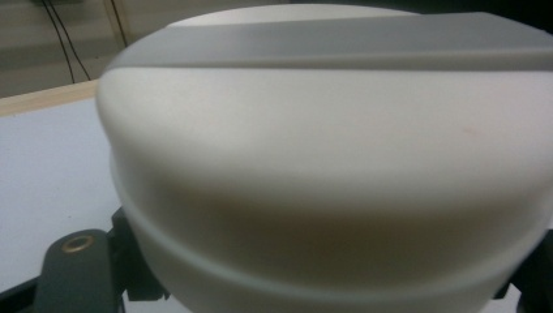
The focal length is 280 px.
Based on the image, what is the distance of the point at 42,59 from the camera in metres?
1.045

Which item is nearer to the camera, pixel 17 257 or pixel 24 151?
pixel 17 257

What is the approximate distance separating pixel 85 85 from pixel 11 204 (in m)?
0.223

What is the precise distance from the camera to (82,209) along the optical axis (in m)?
0.178

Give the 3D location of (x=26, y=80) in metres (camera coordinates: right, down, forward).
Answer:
(-0.932, -0.286, 1.048)

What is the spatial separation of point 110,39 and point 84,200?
4.118 ft

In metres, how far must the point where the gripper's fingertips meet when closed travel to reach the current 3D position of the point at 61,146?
0.214

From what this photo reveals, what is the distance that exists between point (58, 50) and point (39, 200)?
119.1cm

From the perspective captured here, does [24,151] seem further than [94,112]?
No

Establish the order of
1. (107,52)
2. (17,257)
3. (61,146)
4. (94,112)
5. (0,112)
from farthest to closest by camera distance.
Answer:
1. (107,52)
2. (0,112)
3. (94,112)
4. (61,146)
5. (17,257)

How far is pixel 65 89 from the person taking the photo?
0.344 metres

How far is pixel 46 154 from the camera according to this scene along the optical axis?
217 mm

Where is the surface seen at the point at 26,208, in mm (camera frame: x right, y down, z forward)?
(-158, 32, 177)

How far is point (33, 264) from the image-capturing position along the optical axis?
0.149 m

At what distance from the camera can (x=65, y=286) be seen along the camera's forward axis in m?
0.054

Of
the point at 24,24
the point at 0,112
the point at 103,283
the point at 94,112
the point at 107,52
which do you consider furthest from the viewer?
the point at 107,52

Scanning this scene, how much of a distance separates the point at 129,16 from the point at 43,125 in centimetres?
116.7

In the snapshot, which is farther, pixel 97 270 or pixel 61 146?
pixel 61 146

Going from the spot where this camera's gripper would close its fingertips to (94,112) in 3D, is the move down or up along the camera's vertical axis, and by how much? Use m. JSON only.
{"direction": "up", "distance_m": 0.049}

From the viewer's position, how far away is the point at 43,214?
174 millimetres

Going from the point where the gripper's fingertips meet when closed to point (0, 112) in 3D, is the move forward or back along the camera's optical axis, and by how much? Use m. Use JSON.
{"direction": "forward", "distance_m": 0.183}

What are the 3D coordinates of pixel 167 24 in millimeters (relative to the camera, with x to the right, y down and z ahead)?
(-499, -607, 1288)

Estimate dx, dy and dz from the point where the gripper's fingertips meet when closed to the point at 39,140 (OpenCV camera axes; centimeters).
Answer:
(-20.4, -2.1, 11.6)

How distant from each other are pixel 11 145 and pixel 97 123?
62 mm

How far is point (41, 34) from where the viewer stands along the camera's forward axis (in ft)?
3.317

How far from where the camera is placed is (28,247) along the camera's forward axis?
157 mm

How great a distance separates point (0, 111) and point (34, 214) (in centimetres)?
20.7
